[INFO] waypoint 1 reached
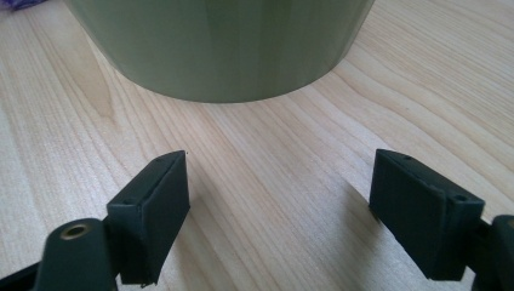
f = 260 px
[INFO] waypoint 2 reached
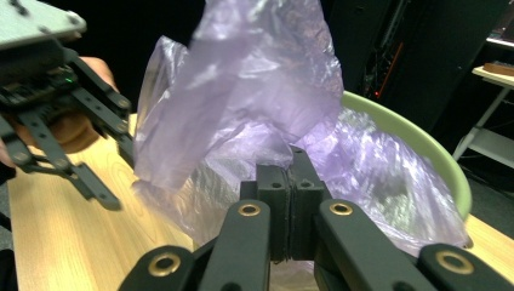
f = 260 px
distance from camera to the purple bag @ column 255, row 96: 12.3 cm
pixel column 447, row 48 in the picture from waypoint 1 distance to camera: 15.4 cm
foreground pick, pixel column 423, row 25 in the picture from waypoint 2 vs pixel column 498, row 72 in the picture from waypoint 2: pixel column 498, row 72 in the picture from waypoint 2
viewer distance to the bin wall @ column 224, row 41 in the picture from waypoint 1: 9.6 cm
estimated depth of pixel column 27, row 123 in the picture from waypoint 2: 17.8 cm
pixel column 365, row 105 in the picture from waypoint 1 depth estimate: 13.0 cm
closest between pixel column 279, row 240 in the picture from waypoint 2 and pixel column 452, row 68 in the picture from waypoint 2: pixel column 279, row 240 in the picture from waypoint 2
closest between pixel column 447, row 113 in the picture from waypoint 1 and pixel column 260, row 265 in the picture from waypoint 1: pixel column 260, row 265 in the picture from waypoint 1
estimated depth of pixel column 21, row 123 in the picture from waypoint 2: 18.3 cm
